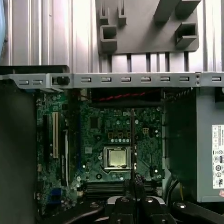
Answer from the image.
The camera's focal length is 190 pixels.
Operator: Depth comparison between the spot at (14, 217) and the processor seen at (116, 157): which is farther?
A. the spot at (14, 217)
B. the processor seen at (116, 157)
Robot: B
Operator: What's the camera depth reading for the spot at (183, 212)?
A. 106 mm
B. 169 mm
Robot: A
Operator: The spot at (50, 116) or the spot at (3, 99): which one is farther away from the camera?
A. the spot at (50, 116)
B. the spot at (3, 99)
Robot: A
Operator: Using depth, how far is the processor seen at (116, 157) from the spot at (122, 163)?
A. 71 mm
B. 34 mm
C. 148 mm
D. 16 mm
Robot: D
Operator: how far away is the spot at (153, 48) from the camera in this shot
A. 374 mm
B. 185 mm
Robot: A
